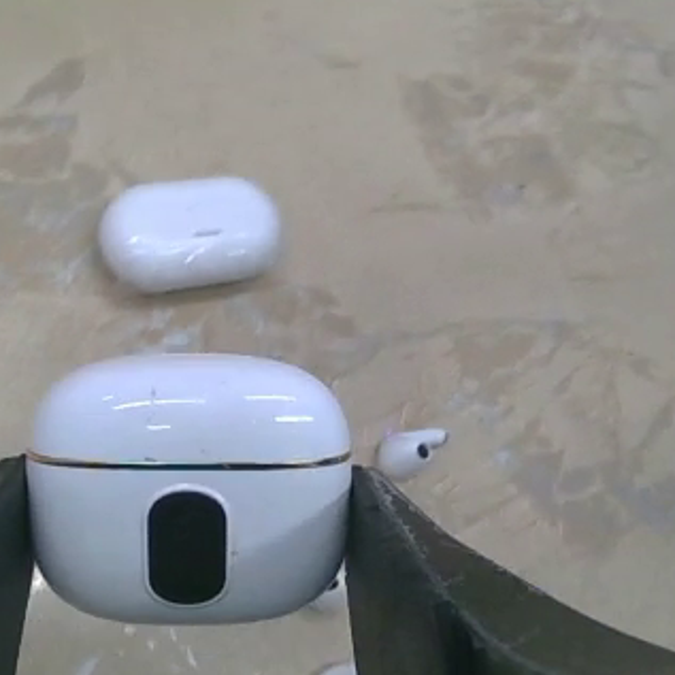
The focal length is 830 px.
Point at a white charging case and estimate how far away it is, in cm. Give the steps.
Pixel: (186, 473)
Opposite edges: (30, 488), (348, 488)
Apparent size = 348 - 30 = 318 px
True size: about 5.0 cm
Distance from the camera = focal length * true size / apparent size = 830 * 5.0 / 318 = 13.1 cm
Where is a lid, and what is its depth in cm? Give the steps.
Pixel: (147, 409)
Opposite edges: (39, 410), (341, 410)
Apparent size = 341 - 39 = 302 px
True size: about 4.8 cm
Distance from the camera = focal length * true size / apparent size = 830 * 4.8 / 302 = 13.2 cm
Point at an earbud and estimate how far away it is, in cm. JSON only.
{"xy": [403, 454], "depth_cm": 28.6}
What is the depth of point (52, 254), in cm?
29.4
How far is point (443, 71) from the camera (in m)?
0.399
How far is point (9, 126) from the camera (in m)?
0.312
